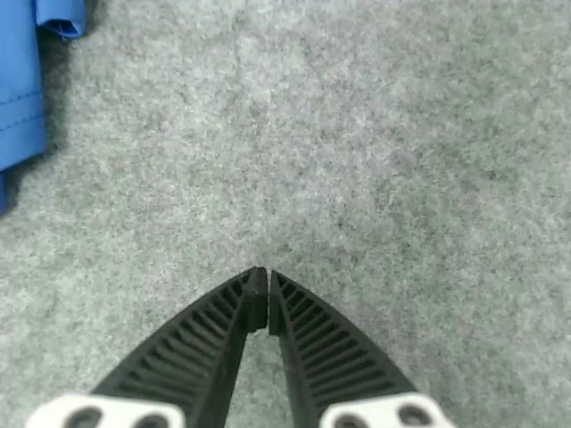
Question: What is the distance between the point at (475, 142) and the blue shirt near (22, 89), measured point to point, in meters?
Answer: Just about 0.154 meters.

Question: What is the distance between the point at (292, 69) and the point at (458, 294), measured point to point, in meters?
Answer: Just about 0.098 meters.

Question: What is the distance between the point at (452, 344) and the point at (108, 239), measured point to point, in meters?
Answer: Just about 0.121 meters.

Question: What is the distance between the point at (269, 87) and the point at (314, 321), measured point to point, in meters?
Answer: Just about 0.086 meters.

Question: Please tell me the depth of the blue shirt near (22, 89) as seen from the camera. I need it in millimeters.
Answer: 130 millimeters.

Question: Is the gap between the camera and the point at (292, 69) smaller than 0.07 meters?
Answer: nope

